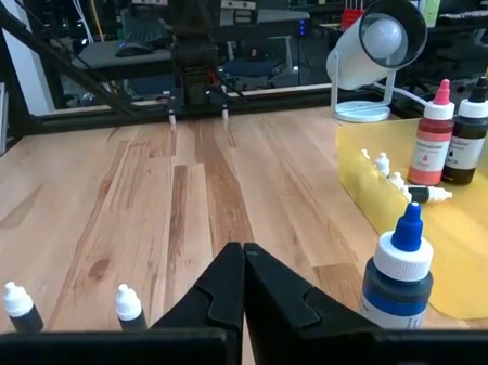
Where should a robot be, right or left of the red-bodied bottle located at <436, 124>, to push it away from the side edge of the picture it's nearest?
right
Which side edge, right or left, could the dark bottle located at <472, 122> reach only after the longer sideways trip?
left
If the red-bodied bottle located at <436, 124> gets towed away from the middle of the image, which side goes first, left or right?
right
